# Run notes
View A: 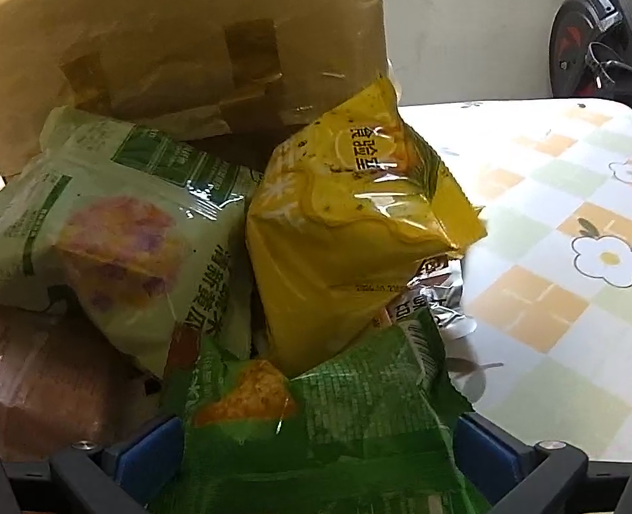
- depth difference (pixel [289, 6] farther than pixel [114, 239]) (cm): 4.8
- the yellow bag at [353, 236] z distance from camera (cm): 17.1
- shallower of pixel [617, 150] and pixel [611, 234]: pixel [611, 234]
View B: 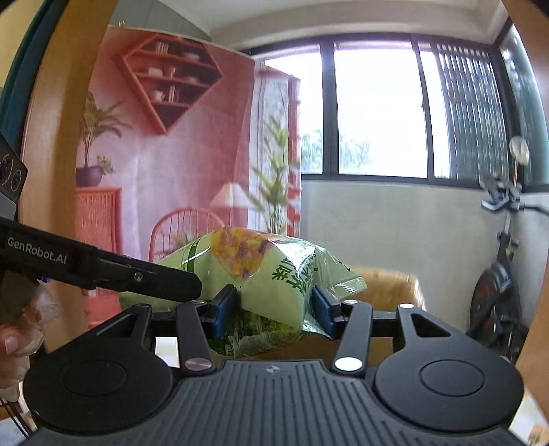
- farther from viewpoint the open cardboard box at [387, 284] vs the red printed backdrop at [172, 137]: red printed backdrop
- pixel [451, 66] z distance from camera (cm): 128.5
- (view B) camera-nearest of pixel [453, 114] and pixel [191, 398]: pixel [191, 398]
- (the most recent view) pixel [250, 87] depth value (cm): 122.5
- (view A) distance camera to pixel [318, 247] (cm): 17.9
